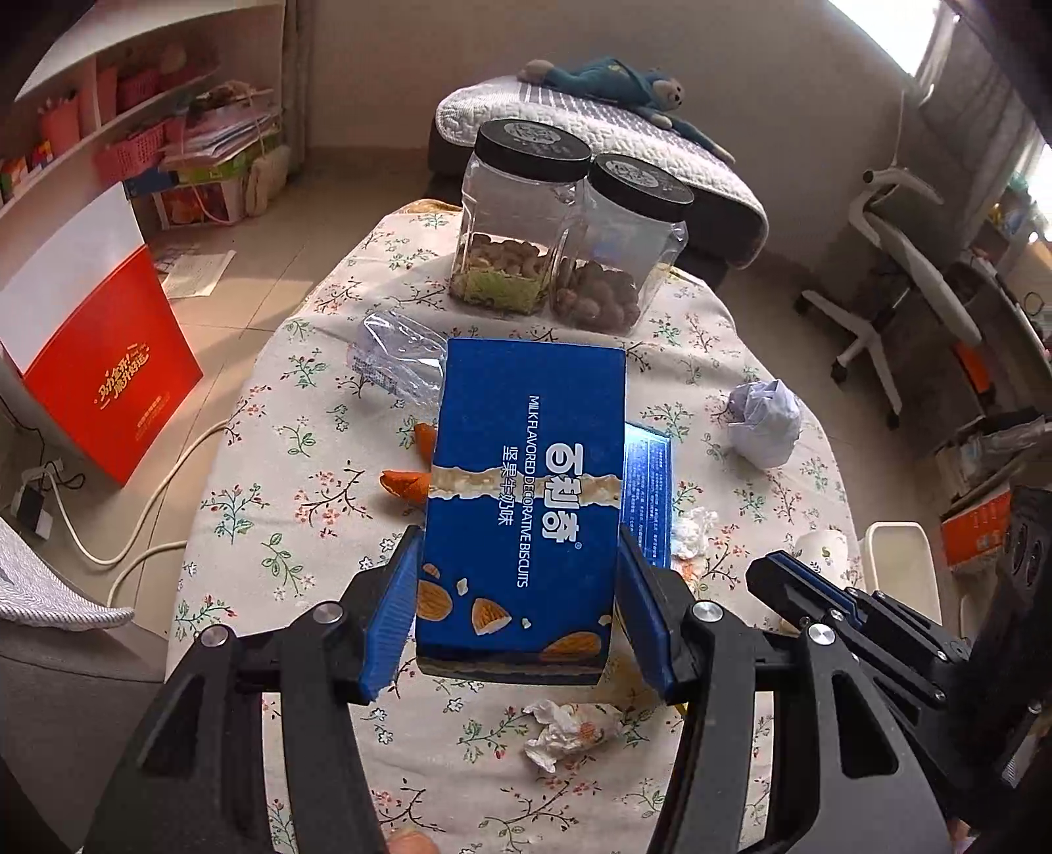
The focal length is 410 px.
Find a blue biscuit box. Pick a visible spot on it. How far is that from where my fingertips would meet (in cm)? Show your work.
Where the fingertips would meet: at (517, 540), depth ≈ 13.1 cm
Blue biscuit box: at (524, 502), depth ≈ 10.8 cm
Forward = object depth - fingertip depth = 10.8 - 13.1 = -2.3 cm
Right of the fingertips ≈ 0.2 cm
Down from the fingertips ≈ -1.7 cm
Total distance = sqrt(forward^2 + right^2 + down^2) = sqrt((-2.3)^2 + 0.2^2 + (-1.7)^2) = 2.9 cm
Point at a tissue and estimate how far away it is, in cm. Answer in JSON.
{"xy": [765, 410], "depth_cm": 30.1}
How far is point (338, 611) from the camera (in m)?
0.07
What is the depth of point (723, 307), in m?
0.47
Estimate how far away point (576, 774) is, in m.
0.18
